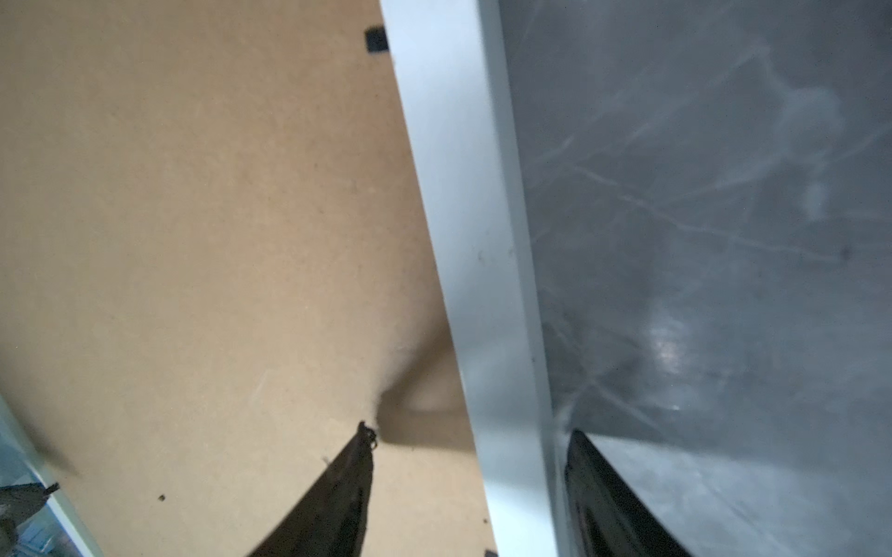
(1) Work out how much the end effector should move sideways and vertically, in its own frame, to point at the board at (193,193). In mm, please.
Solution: Left 91 mm and up 62 mm
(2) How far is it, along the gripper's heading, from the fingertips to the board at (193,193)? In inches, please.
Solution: Roughly 1.7 in
